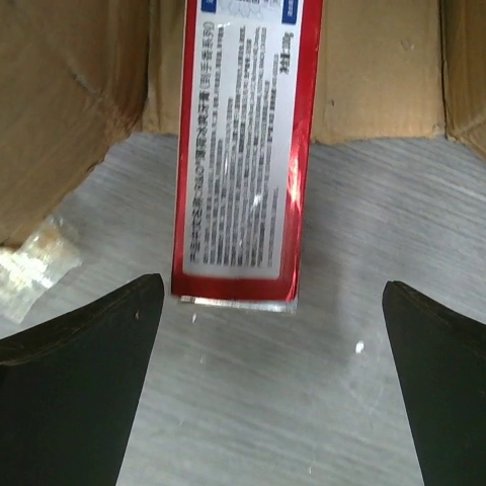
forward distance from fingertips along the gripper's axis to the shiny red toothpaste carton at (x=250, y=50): 0.05 m
